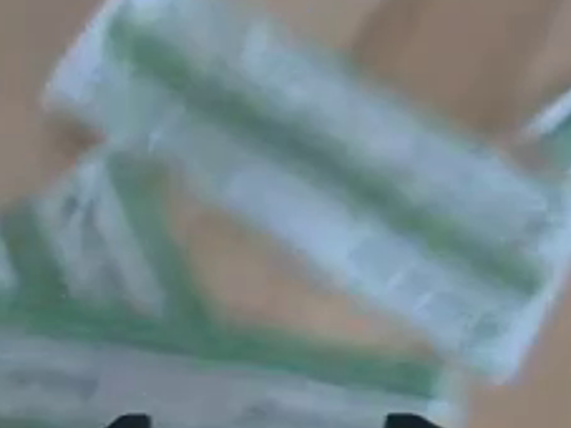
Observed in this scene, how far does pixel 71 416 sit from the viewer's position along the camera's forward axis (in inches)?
4.78

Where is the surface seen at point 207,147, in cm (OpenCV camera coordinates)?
(-1.4, -1.1, 14.0)

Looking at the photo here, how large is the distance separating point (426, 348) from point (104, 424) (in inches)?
2.10

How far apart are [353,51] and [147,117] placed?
0.127 feet

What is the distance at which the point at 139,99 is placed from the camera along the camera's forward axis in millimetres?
141

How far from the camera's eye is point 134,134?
0.455 feet

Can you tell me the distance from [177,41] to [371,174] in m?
0.041

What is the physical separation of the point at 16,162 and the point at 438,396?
0.080 meters

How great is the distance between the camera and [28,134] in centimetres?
13.6

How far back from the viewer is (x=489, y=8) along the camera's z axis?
157 millimetres

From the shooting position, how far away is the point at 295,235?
5.40 inches

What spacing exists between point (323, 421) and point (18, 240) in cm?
5.7

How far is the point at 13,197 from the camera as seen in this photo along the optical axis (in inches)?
5.21

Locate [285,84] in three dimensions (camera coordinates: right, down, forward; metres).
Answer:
(-0.001, -0.022, 0.146)

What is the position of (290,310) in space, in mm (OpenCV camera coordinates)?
(1, 16, 133)

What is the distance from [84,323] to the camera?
0.127m

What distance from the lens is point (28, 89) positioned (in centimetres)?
13.9

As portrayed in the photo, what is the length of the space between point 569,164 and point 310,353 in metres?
0.057
